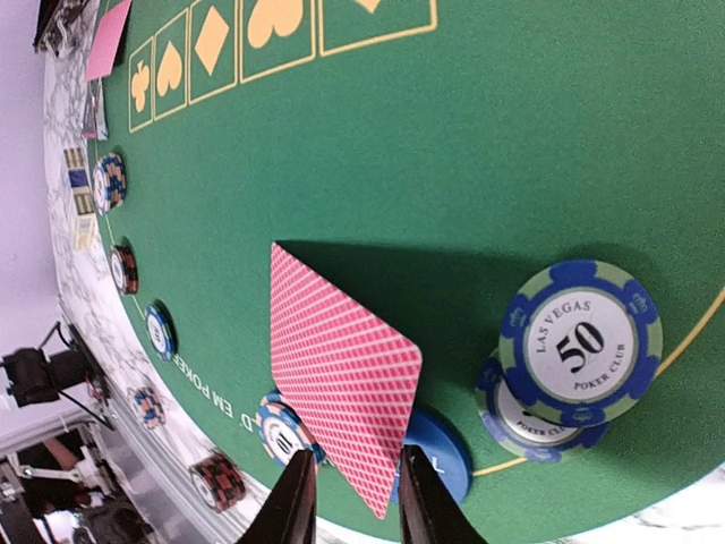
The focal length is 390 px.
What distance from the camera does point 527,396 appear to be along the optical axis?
0.086 meters

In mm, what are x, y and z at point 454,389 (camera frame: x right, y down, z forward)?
(31, 37, 113)

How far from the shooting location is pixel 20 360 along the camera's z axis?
1.418 feet

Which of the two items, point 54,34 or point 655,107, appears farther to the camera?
point 54,34

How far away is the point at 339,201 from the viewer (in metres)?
0.125

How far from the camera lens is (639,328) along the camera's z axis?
7.0 centimetres

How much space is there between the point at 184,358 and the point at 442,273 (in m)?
0.195

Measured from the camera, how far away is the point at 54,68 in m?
0.414

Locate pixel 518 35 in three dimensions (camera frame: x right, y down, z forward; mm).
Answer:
(41, -57, 78)

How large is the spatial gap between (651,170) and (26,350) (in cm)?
70.5

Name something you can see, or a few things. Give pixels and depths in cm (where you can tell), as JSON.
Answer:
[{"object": "blue disc", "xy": [440, 459]}, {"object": "loose card", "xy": [340, 374], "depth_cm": 11.4}]

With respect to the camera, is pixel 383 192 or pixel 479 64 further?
pixel 383 192

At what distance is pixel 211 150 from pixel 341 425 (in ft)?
0.428

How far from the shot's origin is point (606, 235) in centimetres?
7.8

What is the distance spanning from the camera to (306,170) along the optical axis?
13.2 centimetres

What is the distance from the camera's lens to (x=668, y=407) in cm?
7.2

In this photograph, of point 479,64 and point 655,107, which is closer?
point 655,107

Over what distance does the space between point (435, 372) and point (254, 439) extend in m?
0.133
